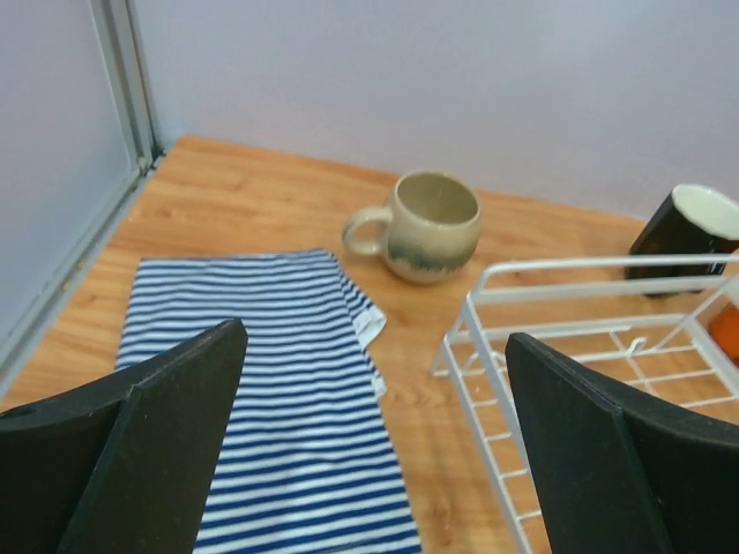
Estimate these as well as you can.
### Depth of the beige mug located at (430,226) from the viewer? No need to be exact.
Roughly 40 cm.

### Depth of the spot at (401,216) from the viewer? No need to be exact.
Roughly 40 cm.

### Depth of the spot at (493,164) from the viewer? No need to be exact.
Roughly 58 cm.

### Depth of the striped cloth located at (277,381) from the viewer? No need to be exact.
Roughly 36 cm.

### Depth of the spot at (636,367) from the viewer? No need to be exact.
Roughly 44 cm.

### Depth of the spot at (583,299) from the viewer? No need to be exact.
Roughly 50 cm.

